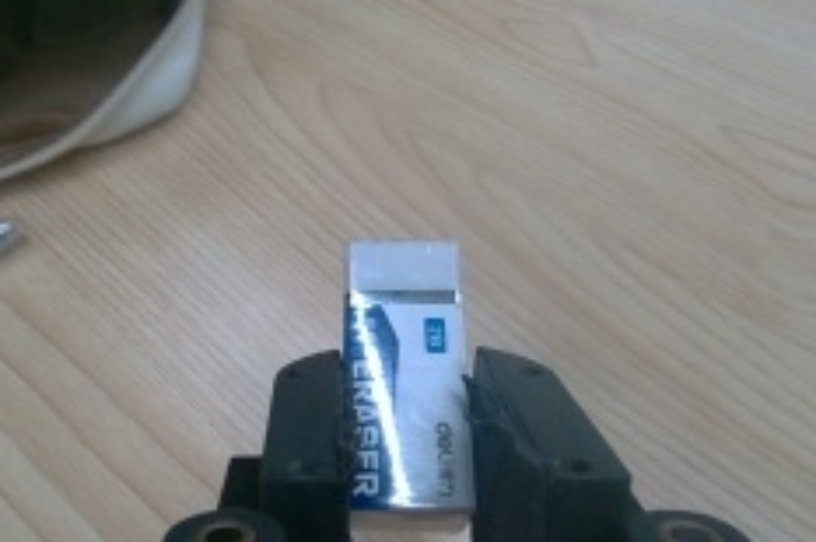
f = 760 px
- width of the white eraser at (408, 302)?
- 0.5 in
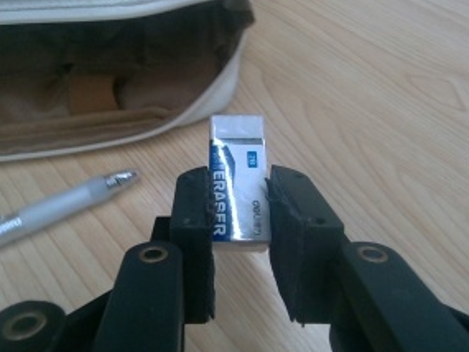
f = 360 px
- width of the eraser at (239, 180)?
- 0.5 in
